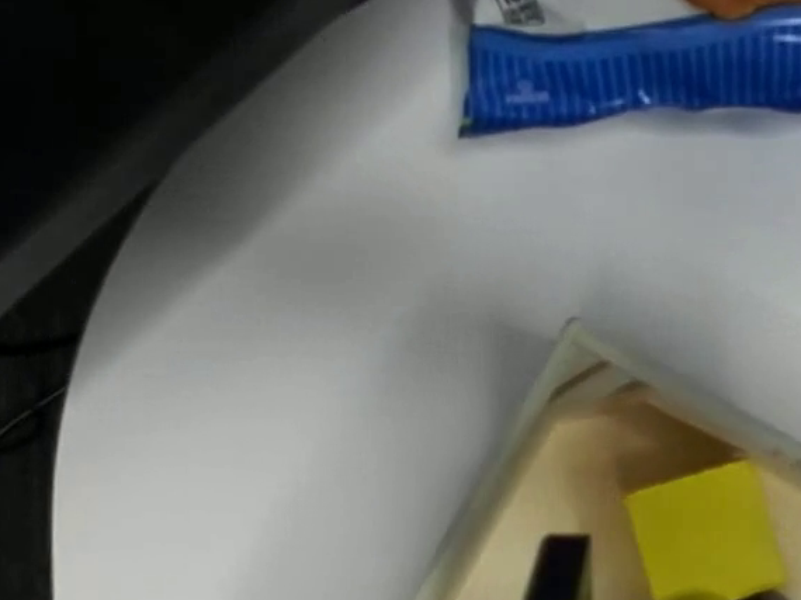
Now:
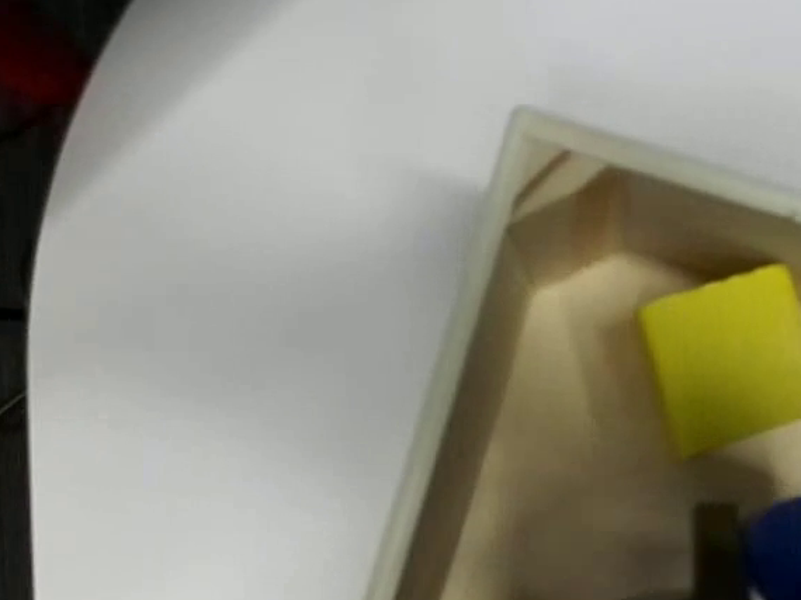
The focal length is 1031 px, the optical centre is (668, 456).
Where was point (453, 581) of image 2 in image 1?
out of view
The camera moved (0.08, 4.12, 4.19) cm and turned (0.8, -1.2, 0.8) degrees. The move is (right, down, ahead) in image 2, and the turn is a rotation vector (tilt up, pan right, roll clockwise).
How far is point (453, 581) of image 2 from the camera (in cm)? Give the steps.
Match in image 1: out of view, so can't triangulate
Depth: about 22.2 cm
